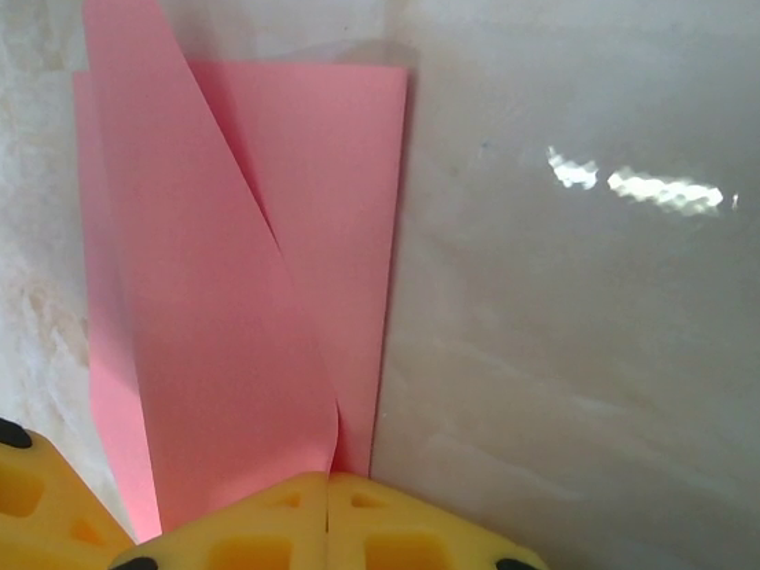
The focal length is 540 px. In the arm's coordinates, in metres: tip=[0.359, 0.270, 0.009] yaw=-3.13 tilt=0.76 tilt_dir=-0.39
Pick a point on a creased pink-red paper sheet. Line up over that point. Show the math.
Creased pink-red paper sheet: at (239, 180)
Spot straight below the gripper: (332, 498)
Error right in the picture ≈ -0.014 m
Error up in the picture ≈ 0.054 m
Picture right, in the arm's axes = (cos(yaw), sin(yaw)) = (cos(-3.13), sin(-3.13)) = (-1.000, -0.012)
Picture up, in the arm's axes = (-sin(yaw), cos(yaw)) = (0.012, -1.000)
Move = error right · picture right + error up · picture up = -0.014 · (-1.000, -0.012) + 0.054 · (0.012, -1.000) = (0.015, -0.054) m
Target = tip + move = (0.359, 0.270) + (0.015, -0.054) = (0.374, 0.216) m
Distance to move = √(0.015² + (-0.054)²) = 0.056 m
Already lined up (within 0.02 m)? 0.056 ≥ 0.02, so no
